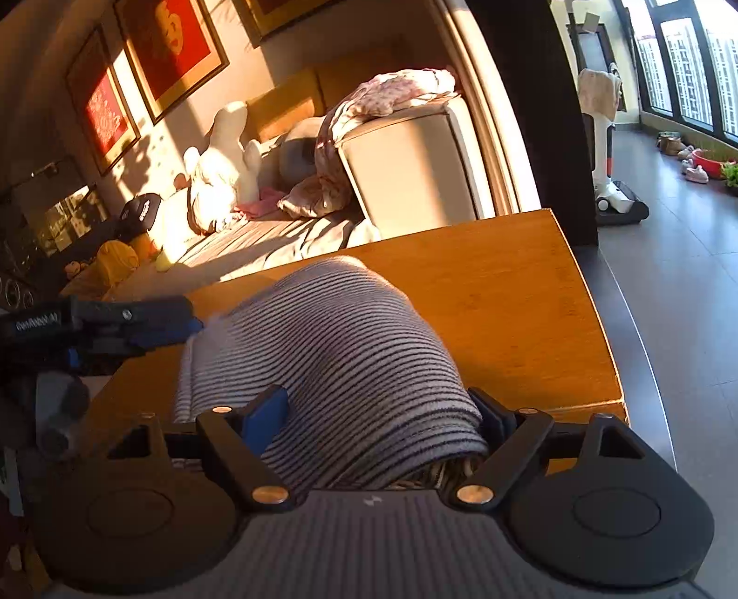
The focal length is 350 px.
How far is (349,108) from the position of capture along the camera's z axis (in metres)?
0.68

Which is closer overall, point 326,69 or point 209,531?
point 209,531

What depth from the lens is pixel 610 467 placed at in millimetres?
55

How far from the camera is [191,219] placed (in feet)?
5.44

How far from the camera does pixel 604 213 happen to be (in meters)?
1.21

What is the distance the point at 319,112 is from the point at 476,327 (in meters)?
1.43

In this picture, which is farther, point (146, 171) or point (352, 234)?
point (146, 171)

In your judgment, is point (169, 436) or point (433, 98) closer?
point (169, 436)

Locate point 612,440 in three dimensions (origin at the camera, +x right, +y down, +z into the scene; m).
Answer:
(0.066, 0.038, 0.071)

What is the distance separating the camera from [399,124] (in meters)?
0.60

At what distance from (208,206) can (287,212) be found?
0.70m

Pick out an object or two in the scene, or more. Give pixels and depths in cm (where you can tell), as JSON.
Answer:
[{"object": "pink patterned blanket", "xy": [397, 91], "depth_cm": 63.6}, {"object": "wooden table", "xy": [532, 294], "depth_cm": 22.6}, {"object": "striped knit garment", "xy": [332, 350]}, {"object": "beige sofa", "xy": [416, 178], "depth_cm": 65.5}, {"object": "white plush toy", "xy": [225, 159], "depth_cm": 133.4}]

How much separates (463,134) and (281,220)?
63.7 centimetres

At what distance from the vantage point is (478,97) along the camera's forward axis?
32.27 inches

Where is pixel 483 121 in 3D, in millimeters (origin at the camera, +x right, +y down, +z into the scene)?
(322, -506, 853)

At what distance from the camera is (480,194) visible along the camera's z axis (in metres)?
0.65

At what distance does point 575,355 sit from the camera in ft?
0.55

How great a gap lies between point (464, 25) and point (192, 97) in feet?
5.11
